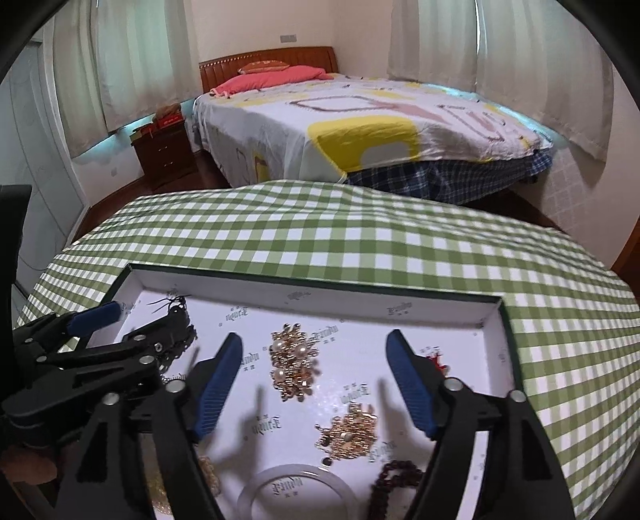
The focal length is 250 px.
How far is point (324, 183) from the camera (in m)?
0.337
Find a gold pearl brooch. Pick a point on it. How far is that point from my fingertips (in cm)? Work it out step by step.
Where the fingertips would meet: at (314, 342), depth ≈ 12.9 cm
Gold pearl brooch: at (292, 351), depth ≈ 16.3 cm
Forward = object depth - fingertip depth = 16.3 - 12.9 = 3.4 cm
Right of the fingertips ≈ -1.5 cm
Down from the fingertips ≈ 1.6 cm
Distance = sqrt(forward^2 + right^2 + down^2) = sqrt(3.4^2 + (-1.5)^2 + 1.6^2) = 4.0 cm
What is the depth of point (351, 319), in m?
0.177
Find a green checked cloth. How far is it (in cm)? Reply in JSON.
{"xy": [207, 235], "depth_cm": 26.5}
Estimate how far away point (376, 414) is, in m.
0.130
